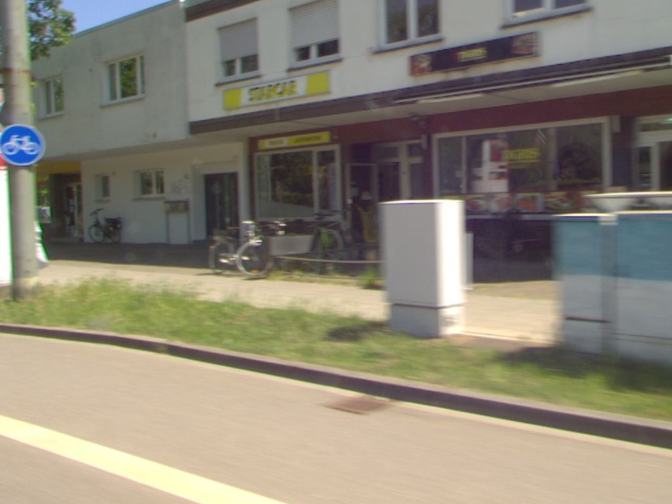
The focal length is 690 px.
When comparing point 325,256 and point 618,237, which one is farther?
point 325,256

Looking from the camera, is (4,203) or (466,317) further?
(4,203)

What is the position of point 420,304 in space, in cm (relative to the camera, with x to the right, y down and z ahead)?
(91, 54, 739)

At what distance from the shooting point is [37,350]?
8660 millimetres

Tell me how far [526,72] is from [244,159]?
1115 cm

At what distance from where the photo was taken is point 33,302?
11011 millimetres

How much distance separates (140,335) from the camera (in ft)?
29.0

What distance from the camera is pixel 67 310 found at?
34.5 feet

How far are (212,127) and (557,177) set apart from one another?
9.87 m

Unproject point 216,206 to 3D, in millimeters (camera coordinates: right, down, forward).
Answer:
(-3817, -1458, 23599)

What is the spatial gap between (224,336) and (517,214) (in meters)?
8.52

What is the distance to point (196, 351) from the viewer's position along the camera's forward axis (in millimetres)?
7995

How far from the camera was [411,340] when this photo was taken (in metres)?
6.96

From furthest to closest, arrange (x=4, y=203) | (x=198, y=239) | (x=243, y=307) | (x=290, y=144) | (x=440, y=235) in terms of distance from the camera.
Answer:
(x=198, y=239), (x=290, y=144), (x=4, y=203), (x=243, y=307), (x=440, y=235)

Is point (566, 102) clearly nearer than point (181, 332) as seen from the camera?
No

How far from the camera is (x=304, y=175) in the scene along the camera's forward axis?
22.9 meters

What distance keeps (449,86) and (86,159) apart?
1899cm

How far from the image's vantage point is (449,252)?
7216mm

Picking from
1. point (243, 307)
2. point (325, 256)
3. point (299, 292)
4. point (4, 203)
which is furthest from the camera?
point (325, 256)

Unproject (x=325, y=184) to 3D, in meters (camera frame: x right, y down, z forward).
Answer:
(-0.28, -2.19, 23.57)

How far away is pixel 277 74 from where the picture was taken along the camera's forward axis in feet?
57.3

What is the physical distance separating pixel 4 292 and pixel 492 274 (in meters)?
8.08

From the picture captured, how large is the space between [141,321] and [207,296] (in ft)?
5.55
